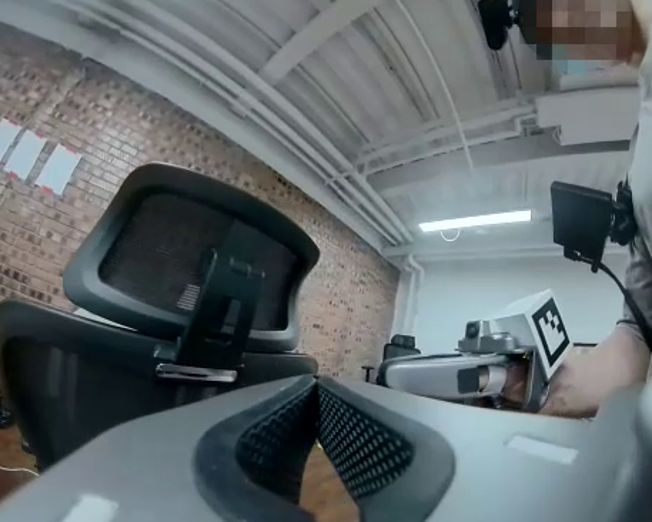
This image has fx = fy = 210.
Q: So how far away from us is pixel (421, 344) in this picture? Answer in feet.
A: Roughly 10 ft from the viewpoint.
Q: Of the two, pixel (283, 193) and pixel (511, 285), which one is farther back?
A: Pixel (511, 285) is deeper.
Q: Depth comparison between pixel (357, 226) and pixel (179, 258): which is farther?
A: Pixel (357, 226) lies farther out.
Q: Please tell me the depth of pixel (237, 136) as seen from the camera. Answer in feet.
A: 5 ft.
